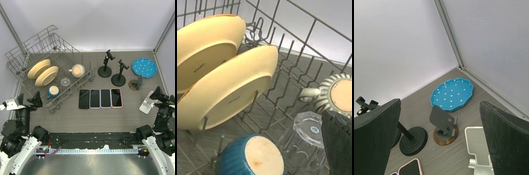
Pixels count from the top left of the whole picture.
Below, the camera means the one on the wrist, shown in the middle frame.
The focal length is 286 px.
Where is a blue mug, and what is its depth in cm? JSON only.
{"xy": [248, 168], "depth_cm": 34.0}
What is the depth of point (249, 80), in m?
0.378
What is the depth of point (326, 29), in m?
0.784
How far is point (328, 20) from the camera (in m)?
0.769
